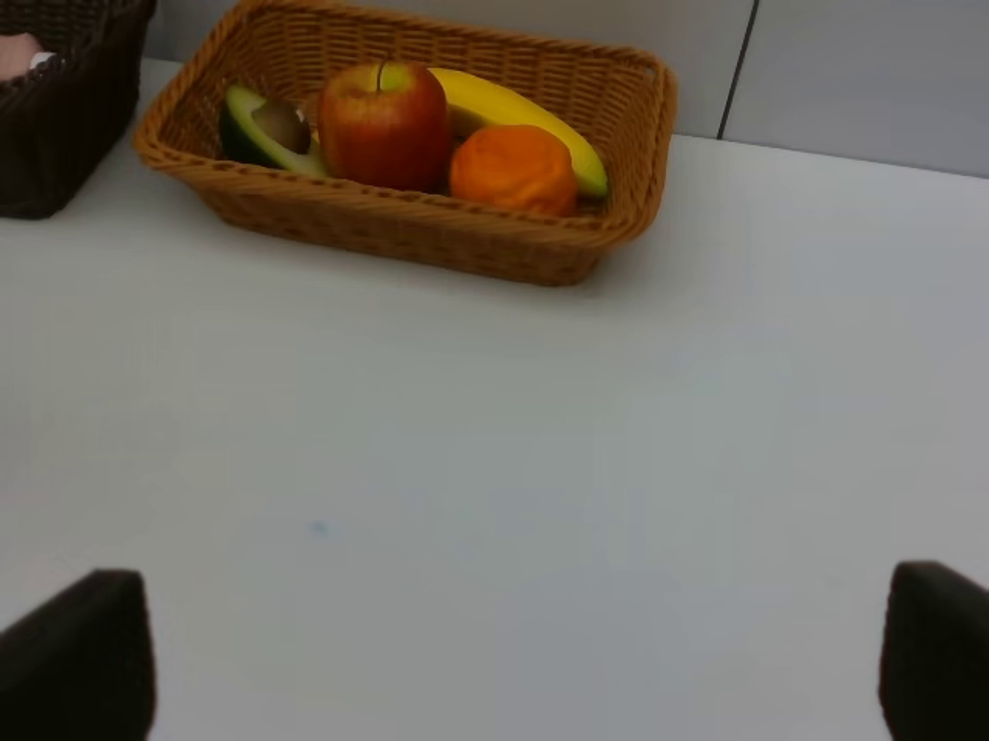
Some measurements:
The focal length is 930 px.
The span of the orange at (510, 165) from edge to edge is 0.070 meters.
